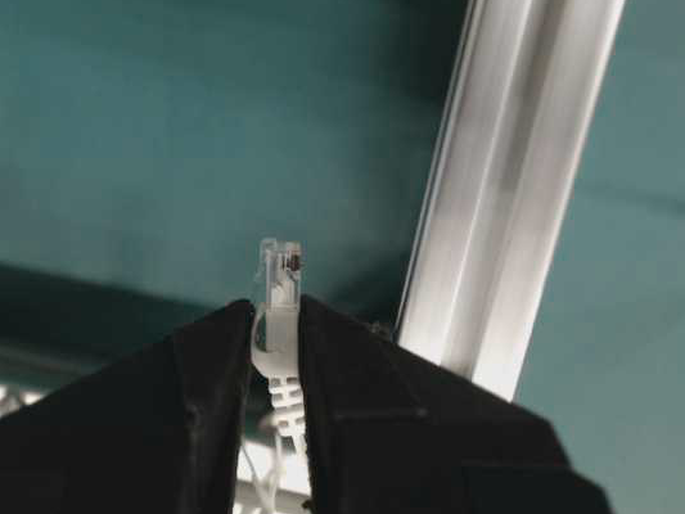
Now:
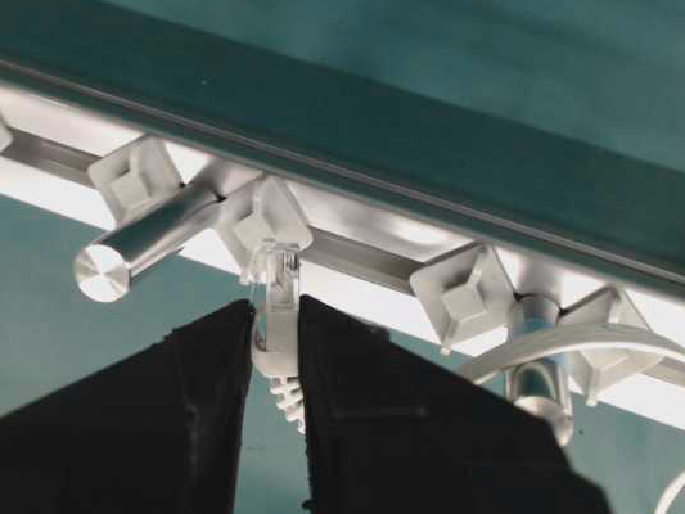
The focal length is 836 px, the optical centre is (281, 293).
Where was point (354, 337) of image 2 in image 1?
on the gripper
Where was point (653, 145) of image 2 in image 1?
[172, 282]
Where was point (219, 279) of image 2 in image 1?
out of view
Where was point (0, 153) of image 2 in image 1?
out of view
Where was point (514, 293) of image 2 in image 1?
hidden
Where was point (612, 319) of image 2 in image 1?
hidden
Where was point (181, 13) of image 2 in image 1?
out of view
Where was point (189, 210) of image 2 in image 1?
out of view
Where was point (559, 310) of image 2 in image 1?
hidden
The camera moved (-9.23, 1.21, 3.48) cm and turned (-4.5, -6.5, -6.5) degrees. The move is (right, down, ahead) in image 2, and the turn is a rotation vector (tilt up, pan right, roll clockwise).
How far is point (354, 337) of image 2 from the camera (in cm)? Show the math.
Same point in image 1: it moves with the camera, so can't triangulate
Depth by eye ~ 12.9 cm
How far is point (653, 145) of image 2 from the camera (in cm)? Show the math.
Same point in image 1: (172, 282)
Lens distortion: small
With the camera's turn undone = (172, 282) rotated by (4.5, 6.5, 6.5) degrees = (273, 210)
Disparity in x = 273 - 653 = -380 px
Pixels from centre = 273 - 281 = -8 px
Depth = (focal length * move right - pixels from centre * move ahead) / disparity = (836 * (-9.23) - (-8) * 3.48) / (-380) = (-7716.28 - (-27.84)) / (-380) = -7688.44 / (-380) = 20.2 cm
